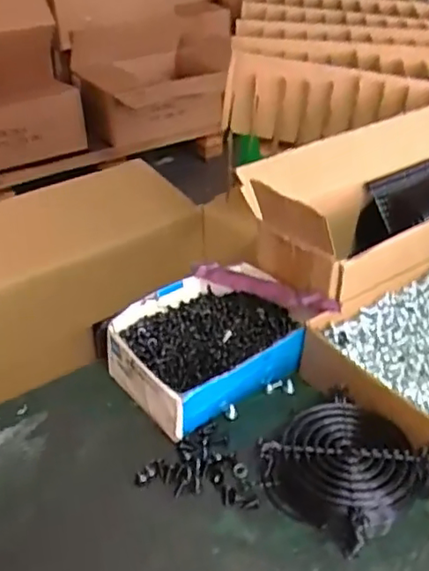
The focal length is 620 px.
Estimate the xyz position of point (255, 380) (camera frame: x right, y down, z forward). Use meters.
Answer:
(0.032, 0.075, 0.488)

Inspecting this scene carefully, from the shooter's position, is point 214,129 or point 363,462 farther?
point 214,129

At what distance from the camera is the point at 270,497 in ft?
1.386

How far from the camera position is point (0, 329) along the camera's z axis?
812 millimetres

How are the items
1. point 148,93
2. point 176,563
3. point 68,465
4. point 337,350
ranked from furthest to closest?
1. point 148,93
2. point 337,350
3. point 68,465
4. point 176,563

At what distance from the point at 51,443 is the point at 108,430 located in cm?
4.3

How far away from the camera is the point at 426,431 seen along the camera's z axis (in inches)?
16.44

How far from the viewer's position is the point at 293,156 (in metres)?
0.596

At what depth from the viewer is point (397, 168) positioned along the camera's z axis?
64.7 cm

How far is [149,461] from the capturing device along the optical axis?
44.0 cm

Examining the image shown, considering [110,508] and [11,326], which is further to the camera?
[11,326]

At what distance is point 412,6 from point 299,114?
0.412 meters

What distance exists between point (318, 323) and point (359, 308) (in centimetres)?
4.6

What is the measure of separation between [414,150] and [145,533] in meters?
0.474

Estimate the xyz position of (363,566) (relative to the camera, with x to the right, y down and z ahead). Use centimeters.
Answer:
(9.4, 17.7, 38.0)

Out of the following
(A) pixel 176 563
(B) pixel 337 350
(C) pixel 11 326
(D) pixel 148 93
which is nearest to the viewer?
(A) pixel 176 563

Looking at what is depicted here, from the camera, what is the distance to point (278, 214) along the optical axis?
0.509 meters

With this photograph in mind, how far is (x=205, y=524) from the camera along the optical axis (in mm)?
403

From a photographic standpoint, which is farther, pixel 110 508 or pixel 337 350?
pixel 337 350

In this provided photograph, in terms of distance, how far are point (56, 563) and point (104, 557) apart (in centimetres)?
3.0

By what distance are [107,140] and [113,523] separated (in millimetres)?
2015

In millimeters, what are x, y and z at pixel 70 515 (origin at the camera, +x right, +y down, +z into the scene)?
(-97, 155, 405)

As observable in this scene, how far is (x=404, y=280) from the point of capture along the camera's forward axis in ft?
1.797
